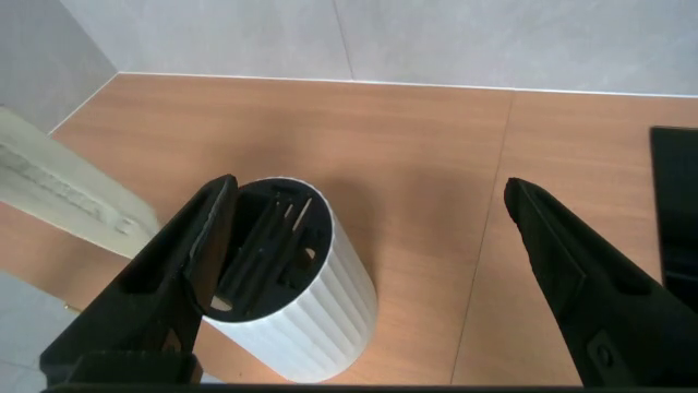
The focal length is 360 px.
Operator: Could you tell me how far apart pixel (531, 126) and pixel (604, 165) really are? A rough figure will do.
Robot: approx. 5 inches
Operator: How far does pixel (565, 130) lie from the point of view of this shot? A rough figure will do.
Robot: approx. 23 inches
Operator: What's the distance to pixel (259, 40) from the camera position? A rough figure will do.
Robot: approx. 31 inches
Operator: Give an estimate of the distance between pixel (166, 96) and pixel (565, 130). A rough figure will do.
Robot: approx. 37 inches
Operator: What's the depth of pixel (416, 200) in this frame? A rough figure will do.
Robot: approx. 22 inches
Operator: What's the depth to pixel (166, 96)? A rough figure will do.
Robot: approx. 38 inches
